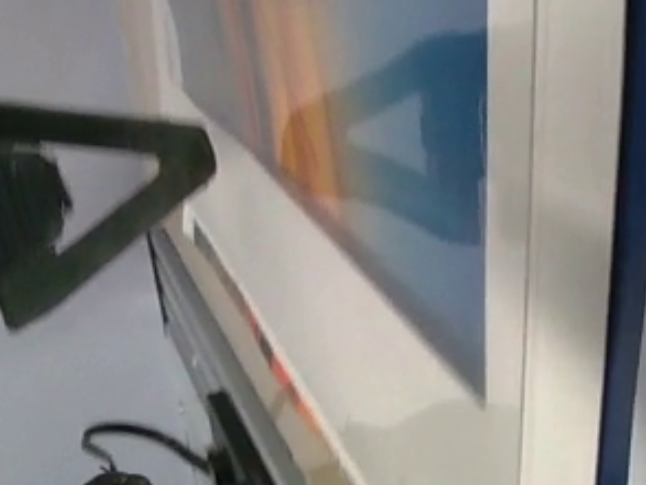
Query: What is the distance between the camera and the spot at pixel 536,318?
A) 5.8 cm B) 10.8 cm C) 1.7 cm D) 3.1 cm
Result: B) 10.8 cm
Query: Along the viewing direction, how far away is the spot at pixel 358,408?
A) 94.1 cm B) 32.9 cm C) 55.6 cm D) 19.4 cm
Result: D) 19.4 cm
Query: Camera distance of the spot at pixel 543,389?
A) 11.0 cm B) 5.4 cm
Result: A) 11.0 cm
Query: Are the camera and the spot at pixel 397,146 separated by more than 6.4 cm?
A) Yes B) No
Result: A) Yes
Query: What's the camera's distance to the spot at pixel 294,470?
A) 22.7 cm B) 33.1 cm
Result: B) 33.1 cm
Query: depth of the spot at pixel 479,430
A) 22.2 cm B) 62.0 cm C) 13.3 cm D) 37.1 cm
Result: C) 13.3 cm
